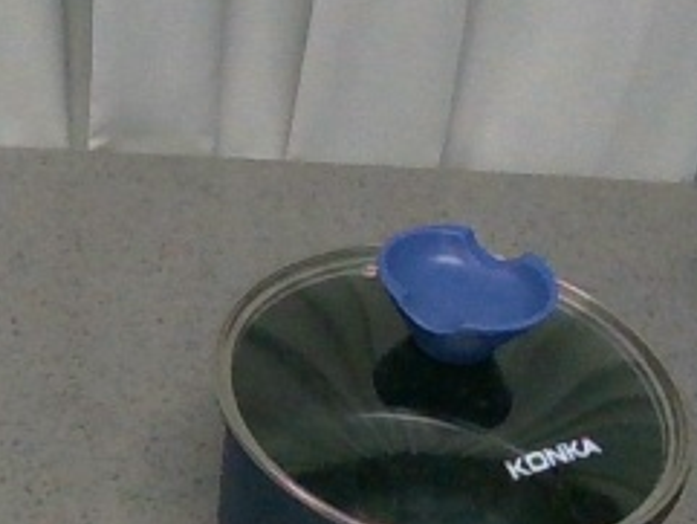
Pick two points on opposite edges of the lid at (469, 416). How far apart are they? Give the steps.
Actual size ≈ 16.7 cm
Endpoints: (217, 372), (687, 455)
Size in pixels = √((687 - 217)² + (455 - 372)²) = 477 px
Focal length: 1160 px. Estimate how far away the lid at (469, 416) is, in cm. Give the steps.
Depth = focal length × actual size / size in pixels = 1160 × 16.7 / 477 = 40.6 cm
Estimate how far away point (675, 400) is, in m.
0.42
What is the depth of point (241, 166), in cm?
72.8
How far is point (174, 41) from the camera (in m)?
0.68
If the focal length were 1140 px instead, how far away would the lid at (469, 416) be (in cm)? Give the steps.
Depth = focal length × actual size / size in pixels = 1140 × 16.7 / 477 = 39.9 cm
